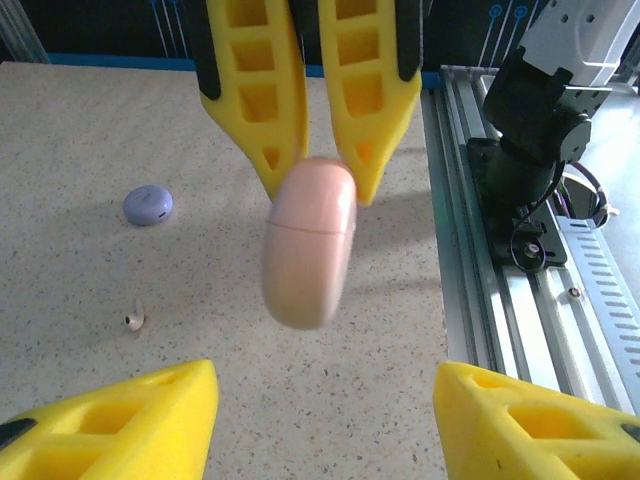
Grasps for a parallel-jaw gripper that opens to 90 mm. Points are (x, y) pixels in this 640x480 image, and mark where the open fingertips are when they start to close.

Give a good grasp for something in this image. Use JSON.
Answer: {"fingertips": [[117, 222], [183, 198]]}

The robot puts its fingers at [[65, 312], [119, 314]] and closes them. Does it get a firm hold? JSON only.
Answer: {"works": false, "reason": "misses"}

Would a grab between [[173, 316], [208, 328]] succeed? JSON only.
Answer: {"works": false, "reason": "misses"}

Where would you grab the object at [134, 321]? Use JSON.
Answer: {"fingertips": [[119, 317], [152, 330]]}

